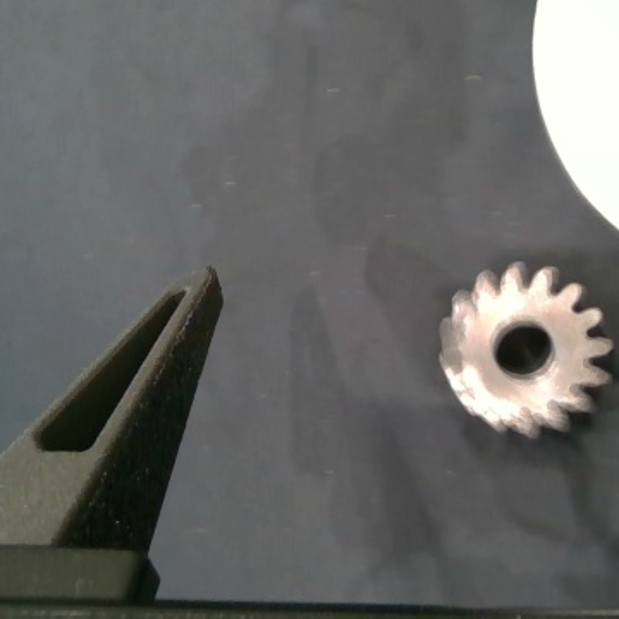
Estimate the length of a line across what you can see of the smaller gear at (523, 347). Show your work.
Physical span ≈ 4.5 cm
Endpoints: (475, 287), (574, 410)
Span in the image = sqrt((574 - 475)^2 + (410 - 287)^2) = 158 px
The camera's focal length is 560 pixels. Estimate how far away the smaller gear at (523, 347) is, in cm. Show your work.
Distance from the camera = focal length * physical span / span in the image = 560 * 4.5 / 158 = 15.9 cm
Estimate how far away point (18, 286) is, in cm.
20.1
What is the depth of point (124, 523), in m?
0.080
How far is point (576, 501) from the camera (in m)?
0.166
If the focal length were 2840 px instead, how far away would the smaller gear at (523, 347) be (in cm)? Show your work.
Distance from the camera = focal length * physical span / span in the image = 2840 * 4.5 / 158 = 80.9 cm
